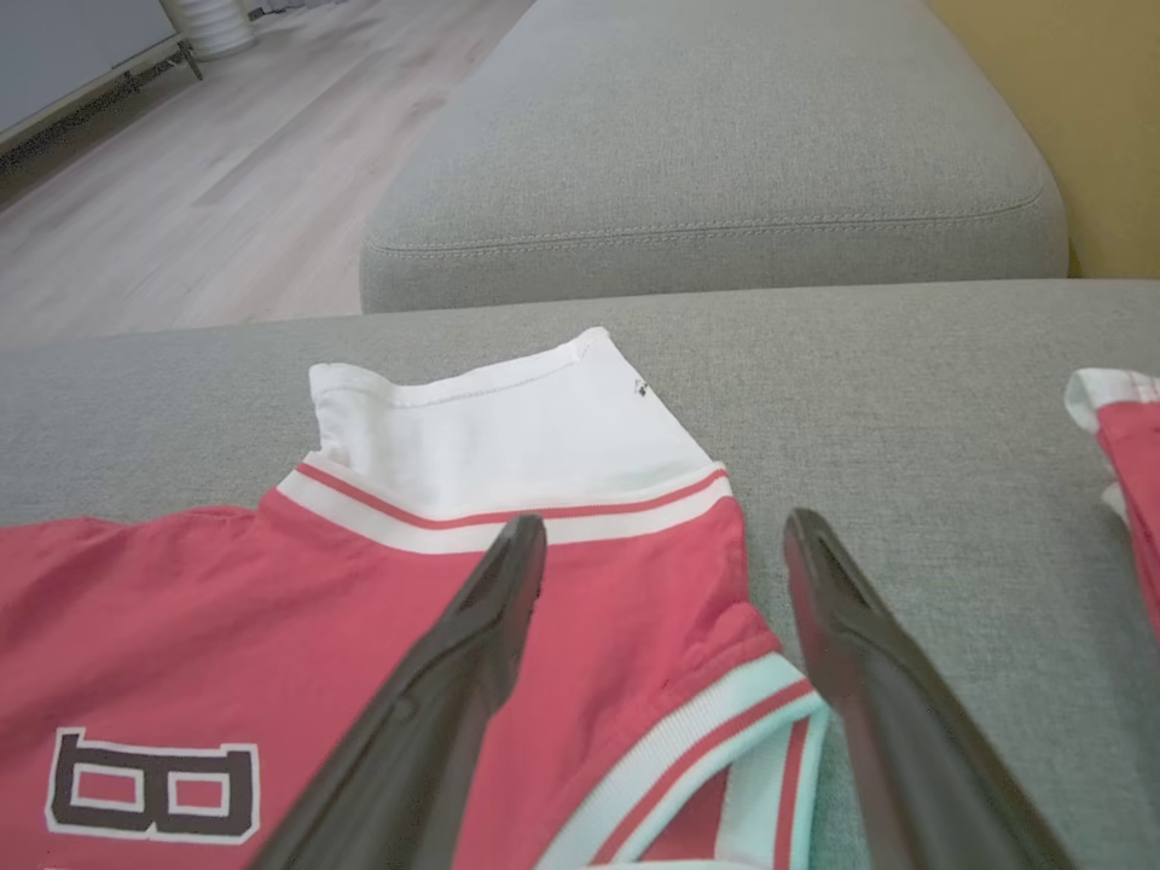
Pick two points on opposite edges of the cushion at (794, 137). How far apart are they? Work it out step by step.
True size ~ 48.9 cm
Opposite edges: (410, 158), (1020, 126)
Size in the image = sqrt((1020 - 410)**2 + (158 - 126)**2) = 611 px
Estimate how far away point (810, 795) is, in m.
0.14
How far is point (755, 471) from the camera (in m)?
0.20
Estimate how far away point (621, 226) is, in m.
0.42
